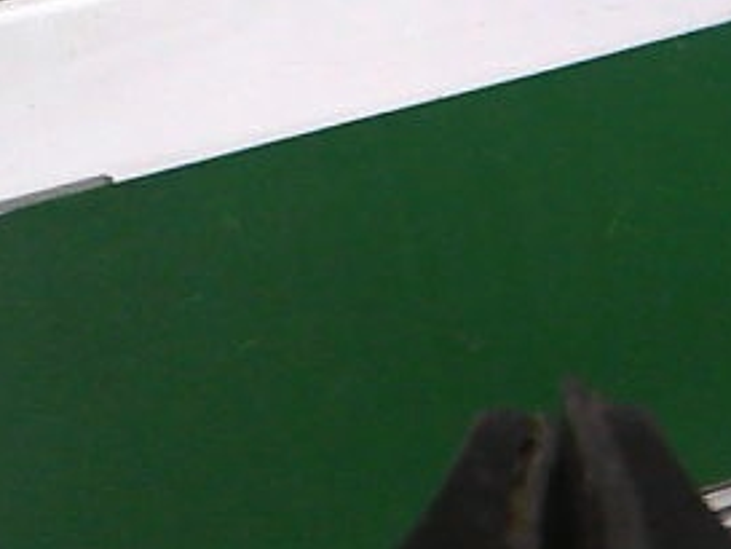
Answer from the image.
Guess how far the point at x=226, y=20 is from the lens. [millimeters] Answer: I'd estimate 536 mm.
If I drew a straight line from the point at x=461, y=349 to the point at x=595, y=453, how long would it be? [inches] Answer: About 9.3 in.
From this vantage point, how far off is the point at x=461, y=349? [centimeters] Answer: 34.4 cm from the camera.
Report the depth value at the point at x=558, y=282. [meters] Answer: That's 0.351 m.
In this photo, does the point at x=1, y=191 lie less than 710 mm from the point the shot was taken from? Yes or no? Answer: Yes
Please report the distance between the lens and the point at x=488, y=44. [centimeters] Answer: I'd estimate 50.5 cm.
